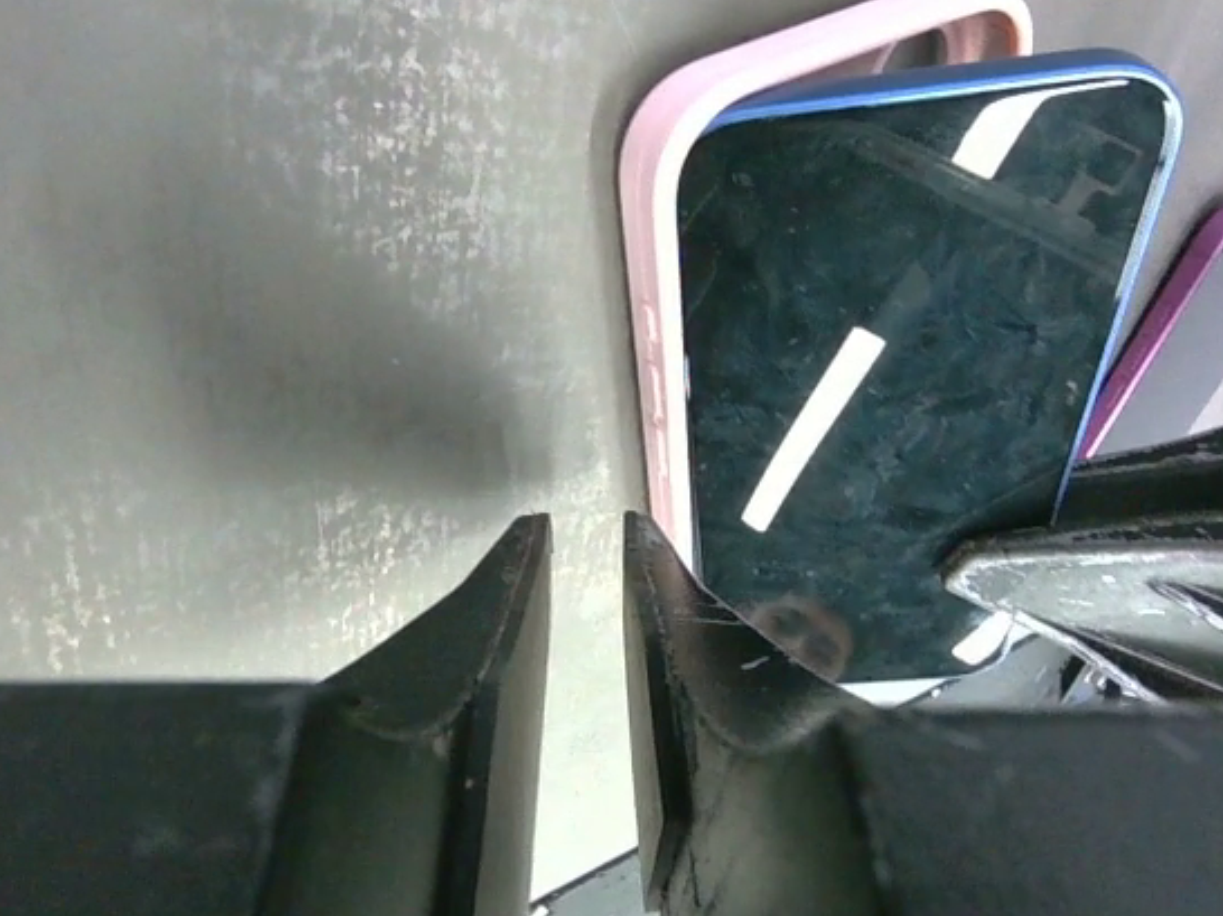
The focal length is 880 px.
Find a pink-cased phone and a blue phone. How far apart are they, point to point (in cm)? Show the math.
Pink-cased phone: at (982, 19), depth ≈ 14.2 cm
Blue phone: at (912, 245), depth ≈ 13.4 cm
Gap in the image plane ≈ 4.2 cm
Depth gap = 14.2 - 13.4 = 0.8 cm
Distance = sqrt(gap in the image plane^2 + depth gap^2) = sqrt(4.2^2 + 0.8^2) = 4.3 cm
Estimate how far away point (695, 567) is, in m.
0.174
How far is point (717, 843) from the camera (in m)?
0.055
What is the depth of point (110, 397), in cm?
10.4
